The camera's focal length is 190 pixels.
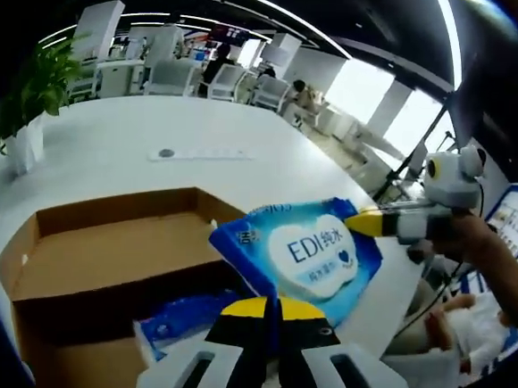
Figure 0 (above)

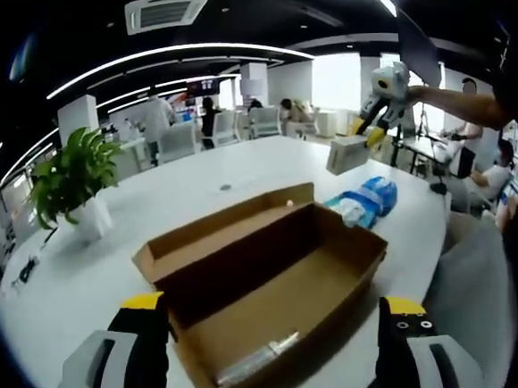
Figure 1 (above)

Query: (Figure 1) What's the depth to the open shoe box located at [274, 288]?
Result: 0.27 m
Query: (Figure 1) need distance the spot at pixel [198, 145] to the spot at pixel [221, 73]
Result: 5.33 m
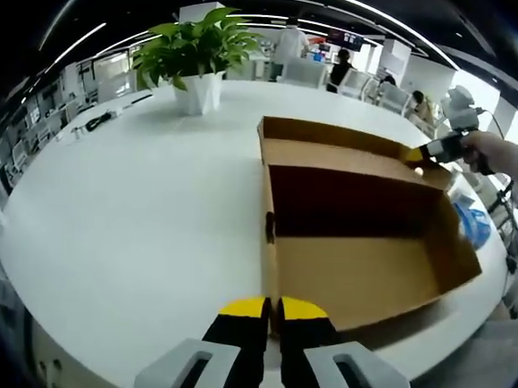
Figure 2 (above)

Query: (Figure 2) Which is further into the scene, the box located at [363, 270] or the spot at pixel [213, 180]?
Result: the spot at pixel [213, 180]
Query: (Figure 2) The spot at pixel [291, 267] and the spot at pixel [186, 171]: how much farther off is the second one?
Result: 0.13 m
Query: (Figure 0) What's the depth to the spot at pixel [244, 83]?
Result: 3.26 m
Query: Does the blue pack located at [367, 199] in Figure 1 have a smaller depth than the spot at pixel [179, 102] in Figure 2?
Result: yes
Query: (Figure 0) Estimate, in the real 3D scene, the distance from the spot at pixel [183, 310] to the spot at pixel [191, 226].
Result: 0.12 m
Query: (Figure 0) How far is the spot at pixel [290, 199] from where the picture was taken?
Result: 0.45 m
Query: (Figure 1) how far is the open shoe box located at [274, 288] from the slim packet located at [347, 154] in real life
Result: 0.26 m
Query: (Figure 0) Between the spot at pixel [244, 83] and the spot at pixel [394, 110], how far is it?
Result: 3.30 m
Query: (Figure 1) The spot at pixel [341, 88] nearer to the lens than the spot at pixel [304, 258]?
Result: no
